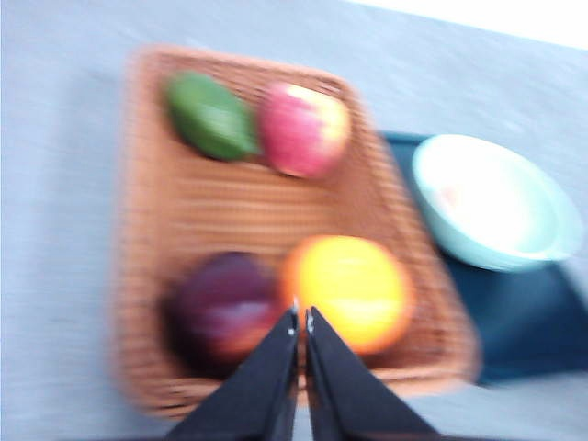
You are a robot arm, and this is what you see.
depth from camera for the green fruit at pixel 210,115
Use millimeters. approximately 328 mm
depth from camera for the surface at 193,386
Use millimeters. approximately 193 mm
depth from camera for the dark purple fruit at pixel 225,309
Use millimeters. approximately 218 mm
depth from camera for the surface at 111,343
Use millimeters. approximately 259 mm
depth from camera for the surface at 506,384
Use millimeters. approximately 312 mm
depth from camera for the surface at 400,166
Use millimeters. approximately 444 mm
